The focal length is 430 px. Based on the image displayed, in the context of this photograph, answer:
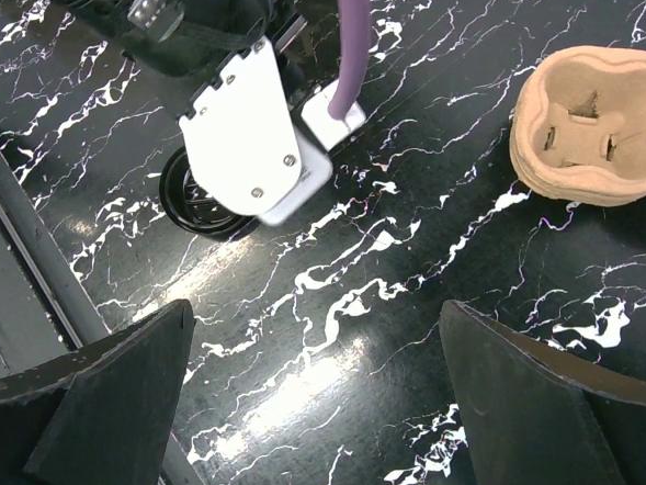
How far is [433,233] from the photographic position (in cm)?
36.7

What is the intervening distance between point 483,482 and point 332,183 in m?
0.304

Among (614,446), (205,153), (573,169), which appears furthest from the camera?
(573,169)

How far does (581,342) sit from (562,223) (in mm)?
97

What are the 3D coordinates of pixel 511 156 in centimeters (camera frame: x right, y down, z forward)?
(14.0, -6.4, 31.9)

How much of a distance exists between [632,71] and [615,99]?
0.074 feet

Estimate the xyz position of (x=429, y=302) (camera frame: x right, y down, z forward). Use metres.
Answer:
(0.089, 0.050, 0.359)

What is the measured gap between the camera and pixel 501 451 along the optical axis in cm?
9.9

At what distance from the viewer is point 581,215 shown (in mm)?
350

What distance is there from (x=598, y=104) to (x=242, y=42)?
0.277m

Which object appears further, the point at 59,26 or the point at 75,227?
the point at 59,26

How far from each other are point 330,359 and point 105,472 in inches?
11.26

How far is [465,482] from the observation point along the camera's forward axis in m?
0.332

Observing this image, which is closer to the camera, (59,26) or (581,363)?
(581,363)

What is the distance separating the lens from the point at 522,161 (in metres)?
0.303

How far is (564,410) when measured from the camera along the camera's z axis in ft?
0.240

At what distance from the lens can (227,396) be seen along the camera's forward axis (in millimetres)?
374

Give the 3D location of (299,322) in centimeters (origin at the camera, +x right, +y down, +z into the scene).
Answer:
(-2.0, 6.9, 37.4)

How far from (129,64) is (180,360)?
0.411m

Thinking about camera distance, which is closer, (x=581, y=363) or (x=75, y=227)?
(x=581, y=363)

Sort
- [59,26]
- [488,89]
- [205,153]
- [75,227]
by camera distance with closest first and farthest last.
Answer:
[205,153]
[488,89]
[75,227]
[59,26]

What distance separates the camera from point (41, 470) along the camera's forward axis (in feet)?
0.221

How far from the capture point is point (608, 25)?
1.217 ft
